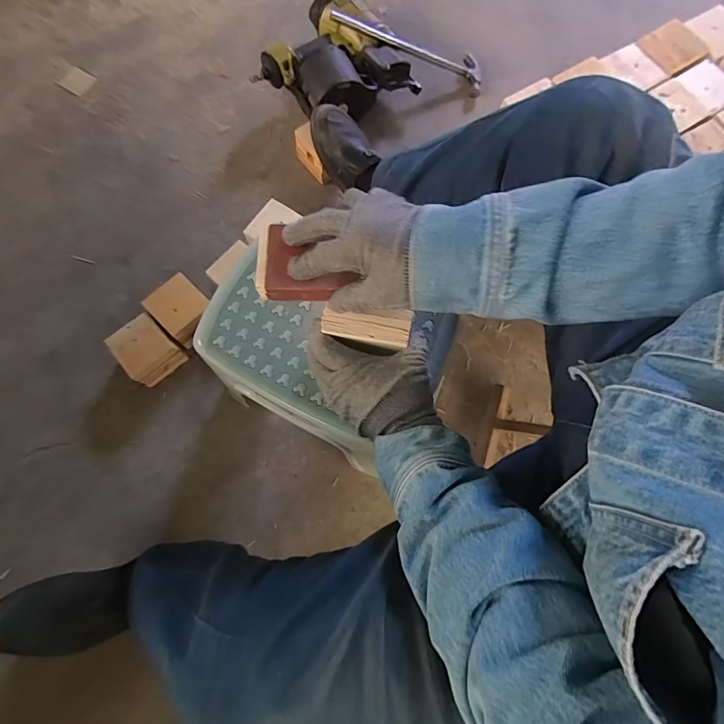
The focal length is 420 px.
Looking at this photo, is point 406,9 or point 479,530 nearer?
point 479,530

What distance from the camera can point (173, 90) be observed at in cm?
100.1

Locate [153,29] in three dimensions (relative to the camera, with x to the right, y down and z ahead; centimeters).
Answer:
(-52.2, -83.0, 103.9)

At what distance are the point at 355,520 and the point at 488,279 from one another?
1.863 feet

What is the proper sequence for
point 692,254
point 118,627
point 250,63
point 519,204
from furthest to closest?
point 250,63
point 118,627
point 519,204
point 692,254

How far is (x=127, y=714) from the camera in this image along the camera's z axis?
74.1 cm

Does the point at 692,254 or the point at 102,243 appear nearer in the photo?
the point at 692,254

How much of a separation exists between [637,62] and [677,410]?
0.798 metres

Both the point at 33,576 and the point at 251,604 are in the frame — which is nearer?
the point at 251,604

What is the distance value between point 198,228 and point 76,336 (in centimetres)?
33.3

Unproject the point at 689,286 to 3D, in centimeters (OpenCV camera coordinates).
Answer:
(23.2, -5.3, 29.5)

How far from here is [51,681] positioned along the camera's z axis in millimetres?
728

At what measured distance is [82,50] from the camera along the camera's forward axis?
3.356 feet

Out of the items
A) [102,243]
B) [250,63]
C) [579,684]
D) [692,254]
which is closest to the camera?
[579,684]

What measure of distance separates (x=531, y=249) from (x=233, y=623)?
39.1 centimetres

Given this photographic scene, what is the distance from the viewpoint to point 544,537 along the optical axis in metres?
0.318

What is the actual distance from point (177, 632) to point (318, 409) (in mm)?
259

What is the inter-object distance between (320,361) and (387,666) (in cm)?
26.3

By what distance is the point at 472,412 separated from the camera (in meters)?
0.795

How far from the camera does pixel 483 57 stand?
3.422 ft

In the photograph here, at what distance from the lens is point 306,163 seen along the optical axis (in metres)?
0.924

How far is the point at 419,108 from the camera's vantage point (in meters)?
0.992

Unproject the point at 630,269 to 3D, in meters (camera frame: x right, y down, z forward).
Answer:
(0.194, -0.067, 0.301)
